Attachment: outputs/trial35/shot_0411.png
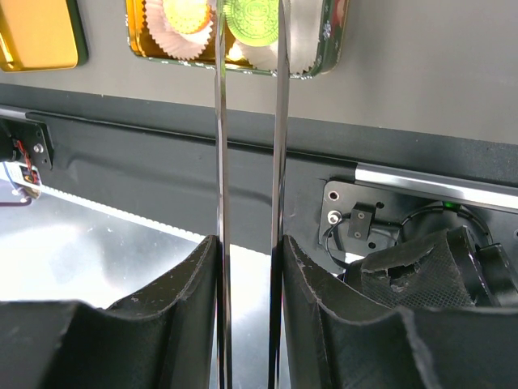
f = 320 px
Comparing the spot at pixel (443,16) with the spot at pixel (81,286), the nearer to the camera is the spot at pixel (443,16).
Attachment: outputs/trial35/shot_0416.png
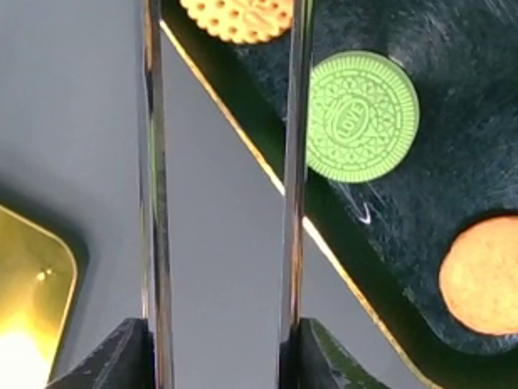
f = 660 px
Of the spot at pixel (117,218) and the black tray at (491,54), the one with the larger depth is the spot at pixel (117,218).
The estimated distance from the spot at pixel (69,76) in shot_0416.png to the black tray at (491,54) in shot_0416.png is 16.3 cm.
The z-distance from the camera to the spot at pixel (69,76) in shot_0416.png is 27.3 cm.
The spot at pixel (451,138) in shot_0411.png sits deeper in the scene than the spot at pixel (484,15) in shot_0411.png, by 4.4 cm.
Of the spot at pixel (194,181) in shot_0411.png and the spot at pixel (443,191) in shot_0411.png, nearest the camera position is the spot at pixel (443,191) in shot_0411.png.
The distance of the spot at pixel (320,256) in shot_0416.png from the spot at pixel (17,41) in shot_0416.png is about 15.4 cm.
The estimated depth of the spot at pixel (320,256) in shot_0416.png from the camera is 26.0 cm.
